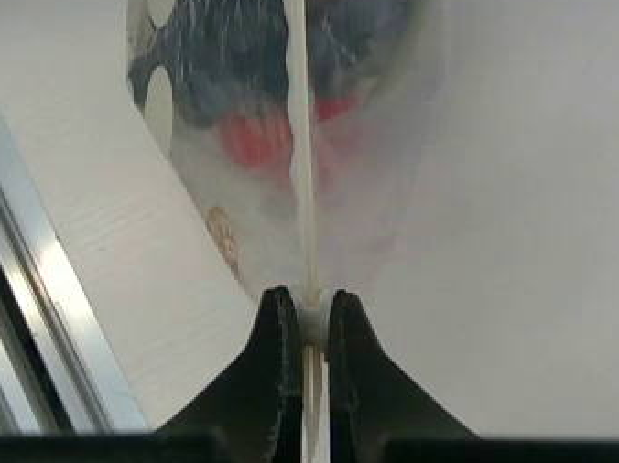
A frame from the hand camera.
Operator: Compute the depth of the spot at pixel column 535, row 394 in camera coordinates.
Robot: I'd estimate 35.7 centimetres.
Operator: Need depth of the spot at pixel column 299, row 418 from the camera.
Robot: That's 8.6 centimetres.
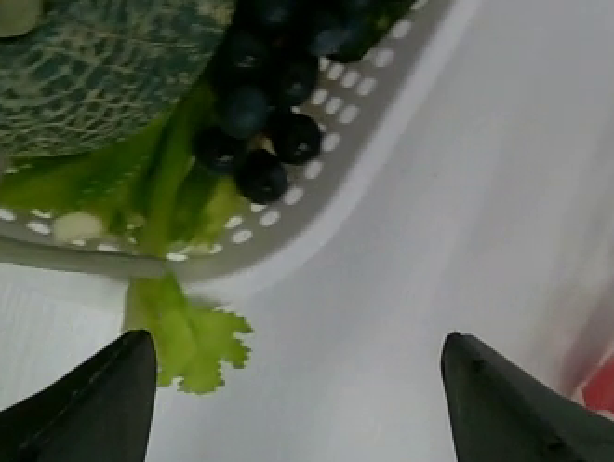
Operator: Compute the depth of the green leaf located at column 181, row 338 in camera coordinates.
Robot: I'd estimate 23.6 centimetres.
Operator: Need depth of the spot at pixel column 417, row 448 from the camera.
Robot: That's 39.2 centimetres.
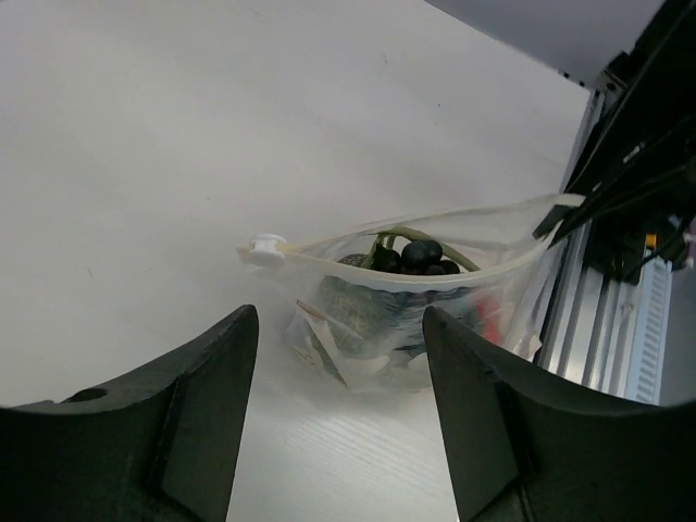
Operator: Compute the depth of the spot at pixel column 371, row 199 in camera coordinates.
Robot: I'd estimate 48.9 centimetres.
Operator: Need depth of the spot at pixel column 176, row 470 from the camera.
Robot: That's 7.8 centimetres.
